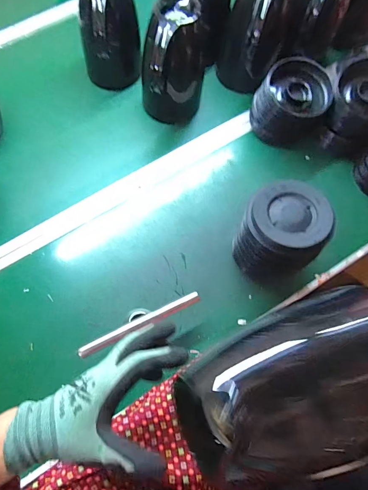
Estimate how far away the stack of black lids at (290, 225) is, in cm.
51.7
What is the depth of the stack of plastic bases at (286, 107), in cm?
62.4
